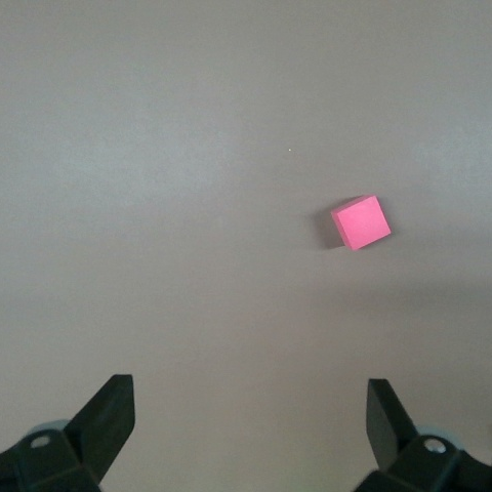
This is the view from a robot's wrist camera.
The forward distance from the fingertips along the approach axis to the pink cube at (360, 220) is 40.0 centimeters.
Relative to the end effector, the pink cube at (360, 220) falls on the right.
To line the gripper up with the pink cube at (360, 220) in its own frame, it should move 12.8 centimeters to the right and 6.9 centimeters up.
